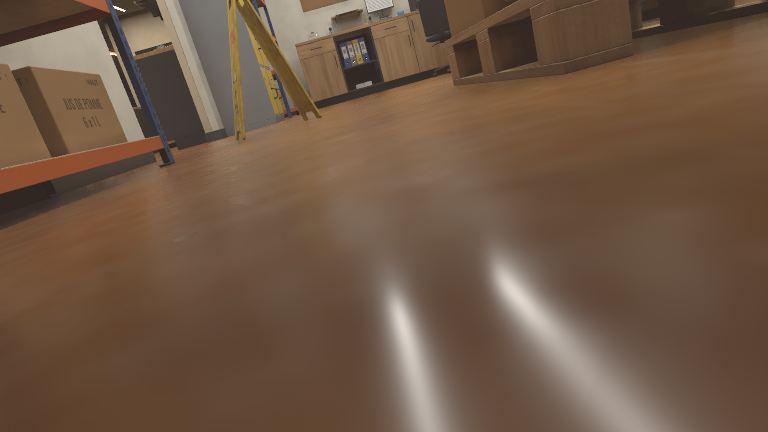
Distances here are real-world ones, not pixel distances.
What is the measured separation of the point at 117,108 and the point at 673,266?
2.535 m

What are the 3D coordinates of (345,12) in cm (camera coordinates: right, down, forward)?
(-52.1, -275.5, 615.5)

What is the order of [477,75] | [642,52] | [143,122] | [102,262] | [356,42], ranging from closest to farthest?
[102,262] < [642,52] < [477,75] < [356,42] < [143,122]

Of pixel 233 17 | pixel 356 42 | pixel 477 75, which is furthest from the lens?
pixel 356 42

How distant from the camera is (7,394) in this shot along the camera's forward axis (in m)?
0.144

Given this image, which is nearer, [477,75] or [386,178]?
[386,178]

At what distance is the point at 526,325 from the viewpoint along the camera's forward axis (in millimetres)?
105

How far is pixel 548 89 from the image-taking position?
0.595 meters

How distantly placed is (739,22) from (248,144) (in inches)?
48.44

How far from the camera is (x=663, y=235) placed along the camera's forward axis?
129 mm

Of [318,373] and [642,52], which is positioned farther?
[642,52]

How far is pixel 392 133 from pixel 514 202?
412 mm

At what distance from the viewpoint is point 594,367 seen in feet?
0.282

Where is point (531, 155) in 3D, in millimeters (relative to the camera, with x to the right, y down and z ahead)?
(86, -35, 265)

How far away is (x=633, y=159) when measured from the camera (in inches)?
8.06

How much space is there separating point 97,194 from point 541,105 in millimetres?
985

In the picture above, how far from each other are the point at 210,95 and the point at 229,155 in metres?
2.984

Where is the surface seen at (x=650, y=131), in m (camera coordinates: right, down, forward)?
(0.143, -0.045, 0.245)

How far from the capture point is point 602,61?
75.2 cm

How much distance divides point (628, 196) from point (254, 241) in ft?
0.587

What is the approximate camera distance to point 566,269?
125 mm

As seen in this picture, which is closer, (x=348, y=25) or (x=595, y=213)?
(x=595, y=213)

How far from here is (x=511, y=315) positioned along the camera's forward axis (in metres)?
0.110
